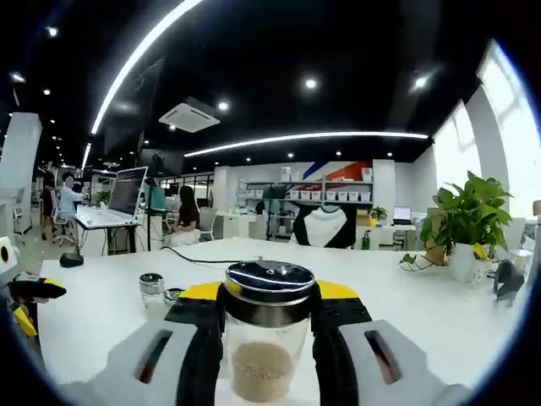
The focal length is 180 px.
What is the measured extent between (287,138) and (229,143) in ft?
5.979

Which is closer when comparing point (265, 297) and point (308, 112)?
point (265, 297)

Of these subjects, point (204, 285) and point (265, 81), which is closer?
point (204, 285)

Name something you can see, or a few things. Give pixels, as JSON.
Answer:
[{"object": "potted plant", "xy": [467, 233]}, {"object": "seasoning bottle", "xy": [269, 359]}]

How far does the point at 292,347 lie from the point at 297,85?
3.105 meters

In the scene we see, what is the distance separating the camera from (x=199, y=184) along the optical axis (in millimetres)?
5800

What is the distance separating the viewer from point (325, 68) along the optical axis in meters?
1.937

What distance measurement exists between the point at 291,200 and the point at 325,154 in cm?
185.9

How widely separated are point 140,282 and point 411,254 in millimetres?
1111

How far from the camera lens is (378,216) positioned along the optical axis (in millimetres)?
2555

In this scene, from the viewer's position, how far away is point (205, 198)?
5757 millimetres

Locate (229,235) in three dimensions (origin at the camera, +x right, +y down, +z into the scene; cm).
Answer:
(-79.4, 65.4, 348.6)

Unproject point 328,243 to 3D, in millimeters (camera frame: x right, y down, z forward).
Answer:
(363, 246, 1034)

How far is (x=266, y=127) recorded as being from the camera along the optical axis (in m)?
3.957

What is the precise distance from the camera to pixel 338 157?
511.9 centimetres

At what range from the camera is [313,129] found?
12.969 ft

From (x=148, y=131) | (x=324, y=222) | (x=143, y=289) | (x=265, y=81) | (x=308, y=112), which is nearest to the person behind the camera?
(x=143, y=289)

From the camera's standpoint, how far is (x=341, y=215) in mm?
1065
